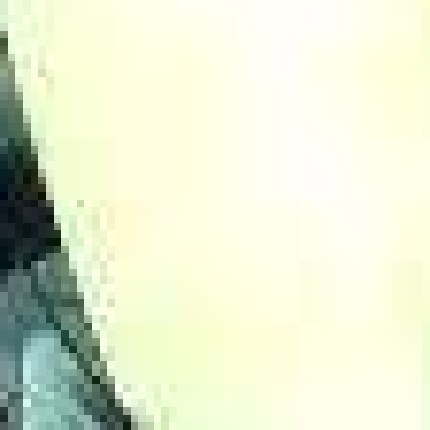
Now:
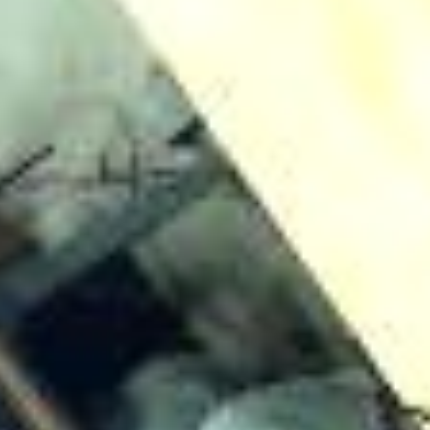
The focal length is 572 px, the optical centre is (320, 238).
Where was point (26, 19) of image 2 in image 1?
out of view
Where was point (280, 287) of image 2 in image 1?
hidden
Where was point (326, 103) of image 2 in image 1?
out of view
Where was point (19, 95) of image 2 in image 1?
out of view
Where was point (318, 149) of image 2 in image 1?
out of view
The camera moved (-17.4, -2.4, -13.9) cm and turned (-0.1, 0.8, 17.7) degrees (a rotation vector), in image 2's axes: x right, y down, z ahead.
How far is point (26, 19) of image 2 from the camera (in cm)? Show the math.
Match in image 1: out of view, so can't triangulate
Estimated depth ≈ 178.4 cm
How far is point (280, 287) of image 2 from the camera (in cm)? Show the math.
Match in image 1: hidden, so can't triangulate
Estimated depth ≈ 160.9 cm
